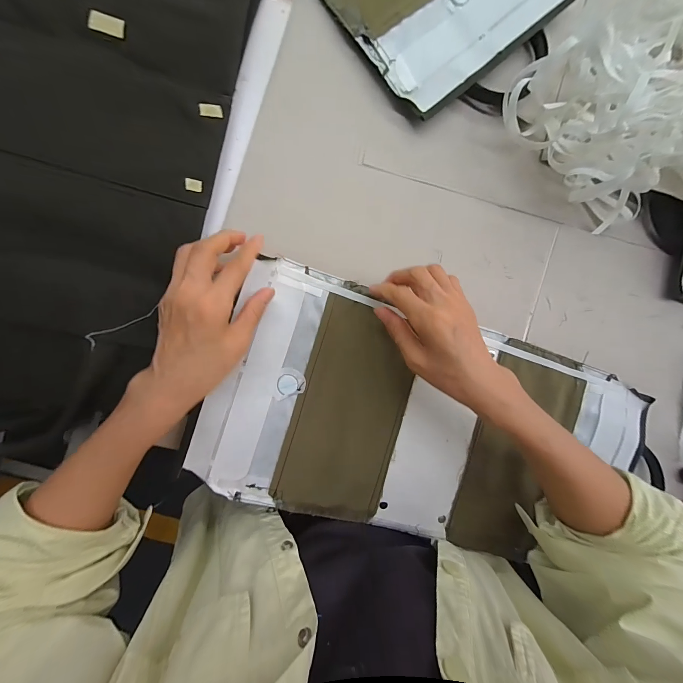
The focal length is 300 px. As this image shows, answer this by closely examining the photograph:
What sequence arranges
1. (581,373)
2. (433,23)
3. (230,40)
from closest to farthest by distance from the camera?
1. (230,40)
2. (433,23)
3. (581,373)

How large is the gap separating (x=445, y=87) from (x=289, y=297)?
10.89 inches

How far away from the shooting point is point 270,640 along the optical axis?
201 millimetres

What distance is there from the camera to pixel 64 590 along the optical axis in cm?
21.6

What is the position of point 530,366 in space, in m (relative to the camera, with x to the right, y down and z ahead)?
(0.227, 0.030, 0.364)

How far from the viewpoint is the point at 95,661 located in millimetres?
184

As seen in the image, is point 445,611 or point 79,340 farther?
point 79,340

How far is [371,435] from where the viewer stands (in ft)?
1.078

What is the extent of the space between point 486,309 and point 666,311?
246 millimetres

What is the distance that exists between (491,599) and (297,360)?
0.850ft

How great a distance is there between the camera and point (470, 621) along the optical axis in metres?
0.219

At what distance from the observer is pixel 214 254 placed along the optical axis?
9.88 inches

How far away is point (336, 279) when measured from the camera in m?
0.324

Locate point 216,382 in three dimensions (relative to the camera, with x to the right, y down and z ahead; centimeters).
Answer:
(-10.2, 3.3, 24.5)

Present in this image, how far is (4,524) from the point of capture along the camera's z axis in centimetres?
21.3

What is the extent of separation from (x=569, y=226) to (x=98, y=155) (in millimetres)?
503

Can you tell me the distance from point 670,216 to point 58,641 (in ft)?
2.285

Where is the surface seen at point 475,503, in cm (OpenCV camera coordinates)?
(15.9, 19.2, 35.9)

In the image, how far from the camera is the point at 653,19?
323 mm

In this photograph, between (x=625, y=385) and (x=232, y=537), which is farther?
(x=625, y=385)

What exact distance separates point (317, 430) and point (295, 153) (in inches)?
11.49

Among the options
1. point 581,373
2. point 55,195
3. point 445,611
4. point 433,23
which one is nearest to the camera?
point 445,611

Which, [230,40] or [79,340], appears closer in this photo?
[79,340]
